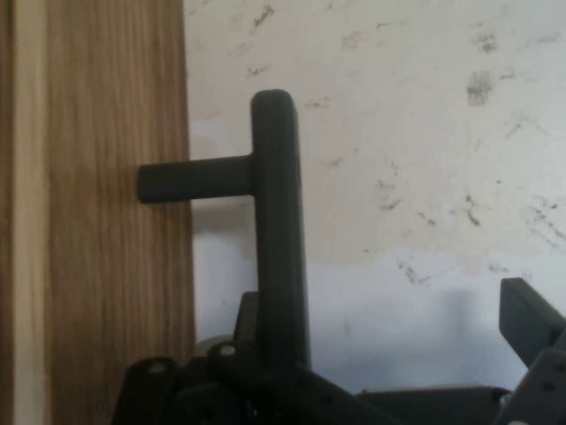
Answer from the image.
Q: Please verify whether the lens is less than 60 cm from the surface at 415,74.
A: yes
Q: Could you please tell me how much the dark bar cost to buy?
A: I can't tell from the photo.
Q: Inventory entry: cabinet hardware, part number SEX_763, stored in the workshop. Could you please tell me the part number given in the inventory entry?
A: The part number in the entry is SEX_763.
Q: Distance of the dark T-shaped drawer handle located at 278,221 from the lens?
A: It's 17.5 cm away.
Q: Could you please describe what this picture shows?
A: A dark T-shaped bar, with black gripper parts near the bottom of the view, lies against a scuffed whitish surface beside a strip of brown wood grain.
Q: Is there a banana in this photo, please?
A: No, there is no banana in the photo.
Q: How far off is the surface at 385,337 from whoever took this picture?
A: Maybe 23.1 cm.
